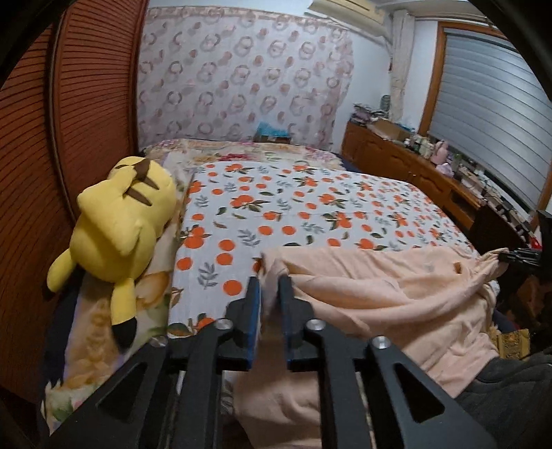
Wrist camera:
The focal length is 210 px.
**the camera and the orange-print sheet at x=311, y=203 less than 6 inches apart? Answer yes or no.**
No

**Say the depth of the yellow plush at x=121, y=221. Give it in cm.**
35.6

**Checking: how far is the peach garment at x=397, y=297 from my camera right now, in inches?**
5.7

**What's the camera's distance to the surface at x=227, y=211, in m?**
0.317

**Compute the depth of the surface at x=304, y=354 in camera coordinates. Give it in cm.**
6.5

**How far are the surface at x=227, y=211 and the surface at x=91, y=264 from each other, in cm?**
32.8

